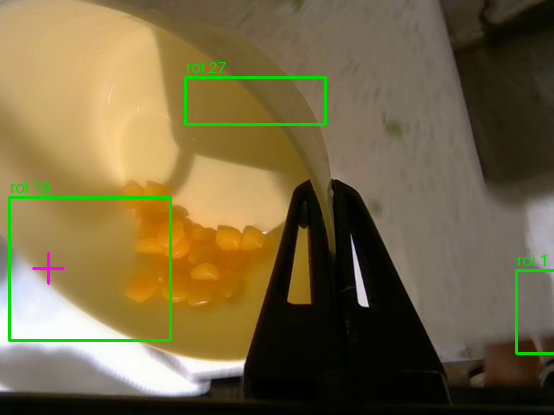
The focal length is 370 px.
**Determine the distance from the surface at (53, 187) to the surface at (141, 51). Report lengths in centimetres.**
6.6

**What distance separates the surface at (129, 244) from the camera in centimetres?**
17.3

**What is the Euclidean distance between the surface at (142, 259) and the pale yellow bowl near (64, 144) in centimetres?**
5.8

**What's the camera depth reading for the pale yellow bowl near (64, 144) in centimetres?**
15.2

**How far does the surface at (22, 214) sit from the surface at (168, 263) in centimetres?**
5.9

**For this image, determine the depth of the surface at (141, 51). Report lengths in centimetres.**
13.8

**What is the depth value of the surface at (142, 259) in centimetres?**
17.3

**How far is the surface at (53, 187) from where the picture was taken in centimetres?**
15.4

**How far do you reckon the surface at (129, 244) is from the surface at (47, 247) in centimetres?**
3.3

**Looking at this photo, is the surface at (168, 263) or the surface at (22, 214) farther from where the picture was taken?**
surface at (168, 263)

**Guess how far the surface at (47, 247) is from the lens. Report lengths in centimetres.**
15.2

